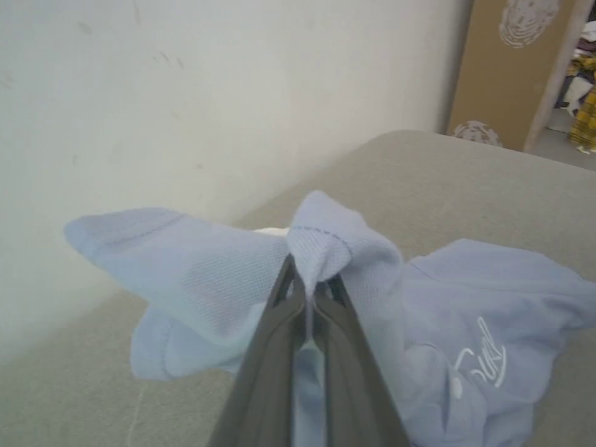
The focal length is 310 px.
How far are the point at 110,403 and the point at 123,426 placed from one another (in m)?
0.028

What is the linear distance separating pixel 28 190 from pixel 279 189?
0.379 metres

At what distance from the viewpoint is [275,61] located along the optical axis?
19.17 inches

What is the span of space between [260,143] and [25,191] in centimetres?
32.7

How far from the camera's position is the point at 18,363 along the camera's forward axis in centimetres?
33.2

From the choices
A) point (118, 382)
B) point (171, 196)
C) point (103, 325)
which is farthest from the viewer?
point (171, 196)

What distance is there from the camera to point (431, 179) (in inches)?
18.84

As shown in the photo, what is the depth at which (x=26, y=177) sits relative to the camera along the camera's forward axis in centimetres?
36.5

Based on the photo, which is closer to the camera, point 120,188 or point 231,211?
point 120,188

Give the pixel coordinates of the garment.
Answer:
(482, 292)

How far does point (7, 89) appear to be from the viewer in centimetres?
31.6

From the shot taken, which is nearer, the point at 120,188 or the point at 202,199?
the point at 120,188

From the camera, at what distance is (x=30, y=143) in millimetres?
352

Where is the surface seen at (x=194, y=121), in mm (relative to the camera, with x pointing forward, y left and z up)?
(456, 152, 150)

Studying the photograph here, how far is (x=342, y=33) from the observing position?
539 mm

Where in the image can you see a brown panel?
[501, 69]

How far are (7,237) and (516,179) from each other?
0.700m

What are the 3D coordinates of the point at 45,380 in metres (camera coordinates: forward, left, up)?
(0.304, 0.245, -0.152)

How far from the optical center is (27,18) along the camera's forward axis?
0.298 m
